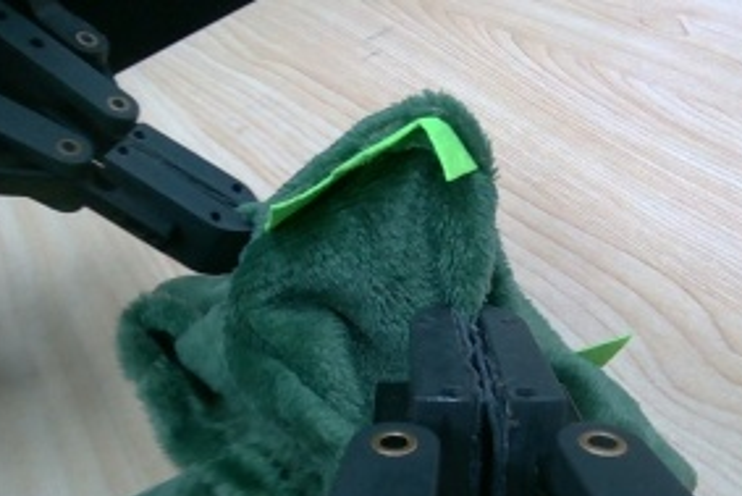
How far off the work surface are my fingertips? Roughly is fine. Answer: The tips are 9 cm up.
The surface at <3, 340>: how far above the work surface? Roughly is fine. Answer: Its height is 0 cm.
